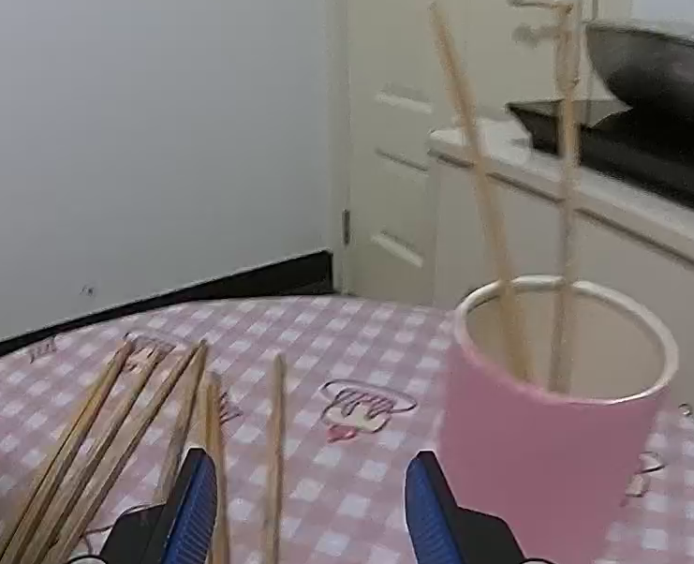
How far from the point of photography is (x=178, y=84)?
1464mm

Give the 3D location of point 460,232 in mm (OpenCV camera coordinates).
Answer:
(122, -54, 618)

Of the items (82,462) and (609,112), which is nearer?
(82,462)

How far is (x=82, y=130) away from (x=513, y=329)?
4.738ft

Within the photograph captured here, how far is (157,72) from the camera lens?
1.420 meters

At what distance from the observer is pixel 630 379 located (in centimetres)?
20.2

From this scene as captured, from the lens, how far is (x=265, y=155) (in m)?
1.683

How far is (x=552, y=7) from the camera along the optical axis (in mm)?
915

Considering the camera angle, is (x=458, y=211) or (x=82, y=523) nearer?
(x=82, y=523)

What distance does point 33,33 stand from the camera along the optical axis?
1206mm

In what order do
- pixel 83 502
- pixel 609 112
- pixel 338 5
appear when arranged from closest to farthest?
pixel 83 502
pixel 609 112
pixel 338 5

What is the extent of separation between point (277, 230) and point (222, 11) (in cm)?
69.2

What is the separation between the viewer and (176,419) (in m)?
0.307

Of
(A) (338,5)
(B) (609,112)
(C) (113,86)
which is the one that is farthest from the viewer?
(A) (338,5)

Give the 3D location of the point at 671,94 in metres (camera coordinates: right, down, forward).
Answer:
(0.317, -0.187, 0.482)

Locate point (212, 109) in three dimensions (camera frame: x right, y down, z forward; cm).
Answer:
(-37.0, -48.7, 154.3)

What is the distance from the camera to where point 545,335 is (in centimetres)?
22.3

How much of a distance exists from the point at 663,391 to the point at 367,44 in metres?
1.481

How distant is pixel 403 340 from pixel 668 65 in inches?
14.75

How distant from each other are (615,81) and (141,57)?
4.036 feet

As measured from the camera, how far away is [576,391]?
226 millimetres

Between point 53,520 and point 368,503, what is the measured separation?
0.500ft

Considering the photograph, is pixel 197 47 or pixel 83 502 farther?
pixel 197 47
